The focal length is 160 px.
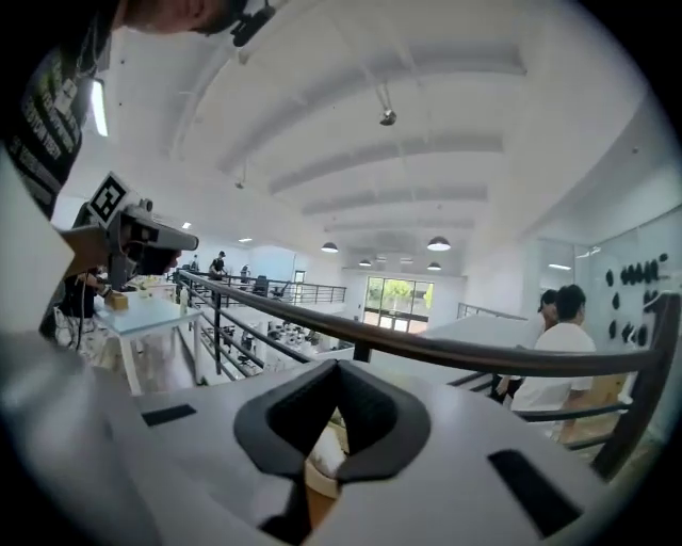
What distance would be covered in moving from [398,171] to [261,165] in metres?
3.142

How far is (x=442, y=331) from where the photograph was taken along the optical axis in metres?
1.532

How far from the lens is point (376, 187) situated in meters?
3.768

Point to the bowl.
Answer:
(323, 454)

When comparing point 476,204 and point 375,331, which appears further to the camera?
point 476,204

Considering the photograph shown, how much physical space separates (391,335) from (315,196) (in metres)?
4.861

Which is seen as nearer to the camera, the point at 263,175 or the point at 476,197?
the point at 476,197

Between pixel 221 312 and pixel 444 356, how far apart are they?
1.601 m

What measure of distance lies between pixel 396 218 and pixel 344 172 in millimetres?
2409

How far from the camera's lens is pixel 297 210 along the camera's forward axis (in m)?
5.066

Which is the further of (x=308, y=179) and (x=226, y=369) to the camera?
(x=308, y=179)

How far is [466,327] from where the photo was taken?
142.2cm

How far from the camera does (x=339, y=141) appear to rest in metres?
2.473

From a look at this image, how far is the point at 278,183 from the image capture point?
3933 mm

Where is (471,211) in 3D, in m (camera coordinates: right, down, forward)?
(3.628, -1.802, 3.567)

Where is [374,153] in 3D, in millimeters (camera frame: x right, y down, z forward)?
(670, -2432, 2682)

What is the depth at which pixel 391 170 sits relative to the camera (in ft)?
10.005

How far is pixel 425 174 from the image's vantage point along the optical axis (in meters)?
2.923
